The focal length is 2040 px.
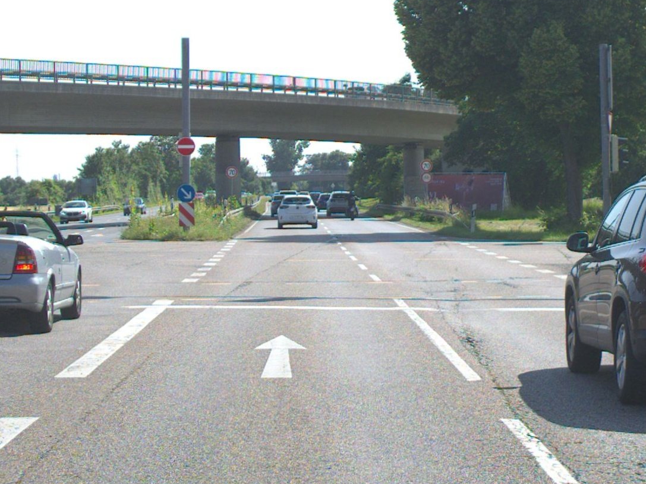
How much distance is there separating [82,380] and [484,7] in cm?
6312

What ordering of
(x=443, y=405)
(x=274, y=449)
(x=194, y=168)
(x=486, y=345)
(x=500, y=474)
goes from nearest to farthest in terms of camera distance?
(x=500, y=474) → (x=274, y=449) → (x=443, y=405) → (x=486, y=345) → (x=194, y=168)

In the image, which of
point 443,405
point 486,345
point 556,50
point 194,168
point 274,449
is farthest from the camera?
point 556,50

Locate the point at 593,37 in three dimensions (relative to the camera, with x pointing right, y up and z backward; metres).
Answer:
(10.14, 7.62, -76.17)

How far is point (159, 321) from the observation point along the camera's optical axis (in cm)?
2353

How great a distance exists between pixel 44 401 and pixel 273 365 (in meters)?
3.30

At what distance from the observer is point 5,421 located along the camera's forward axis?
13.5 metres

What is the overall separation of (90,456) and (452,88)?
2710 inches

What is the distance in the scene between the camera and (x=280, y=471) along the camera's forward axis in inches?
438

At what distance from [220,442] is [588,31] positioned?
207 feet

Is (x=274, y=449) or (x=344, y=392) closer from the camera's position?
(x=274, y=449)

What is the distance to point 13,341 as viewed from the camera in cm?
2044

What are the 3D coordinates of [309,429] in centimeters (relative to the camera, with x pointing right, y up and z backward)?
(-8, -119, -1303)

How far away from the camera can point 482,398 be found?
14940mm

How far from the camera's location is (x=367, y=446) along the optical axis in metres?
12.2

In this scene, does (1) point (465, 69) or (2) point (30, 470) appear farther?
(1) point (465, 69)

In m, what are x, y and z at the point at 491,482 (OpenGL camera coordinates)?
(0.88, -1.25, -10.68)

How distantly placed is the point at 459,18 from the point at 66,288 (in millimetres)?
53768

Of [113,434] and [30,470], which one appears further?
[113,434]

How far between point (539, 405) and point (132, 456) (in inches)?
154

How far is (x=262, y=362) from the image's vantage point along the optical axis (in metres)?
18.1

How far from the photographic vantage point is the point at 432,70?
79.4 meters

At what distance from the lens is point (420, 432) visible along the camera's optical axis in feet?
42.5
